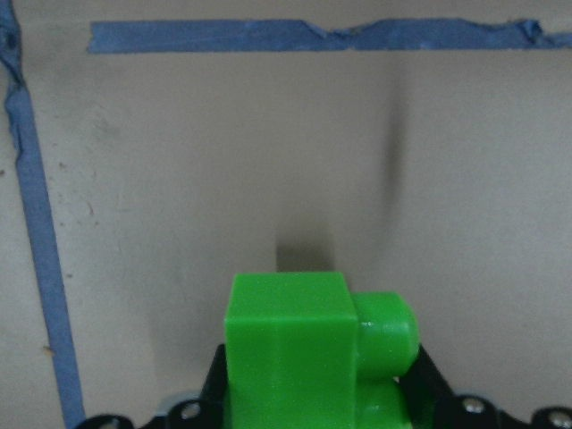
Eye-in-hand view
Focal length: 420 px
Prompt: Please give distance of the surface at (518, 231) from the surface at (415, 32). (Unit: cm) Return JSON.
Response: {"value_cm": 8.7}

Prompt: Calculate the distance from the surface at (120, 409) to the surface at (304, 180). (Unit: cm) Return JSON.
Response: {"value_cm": 13.1}

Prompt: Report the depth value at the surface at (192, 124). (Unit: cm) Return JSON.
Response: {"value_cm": 15.0}

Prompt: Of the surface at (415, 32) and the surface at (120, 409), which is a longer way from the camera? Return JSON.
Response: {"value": "surface at (120, 409)"}

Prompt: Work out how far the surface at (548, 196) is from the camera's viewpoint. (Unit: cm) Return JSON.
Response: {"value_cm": 16.0}

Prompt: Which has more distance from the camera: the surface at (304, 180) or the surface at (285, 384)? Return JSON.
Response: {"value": "surface at (304, 180)"}

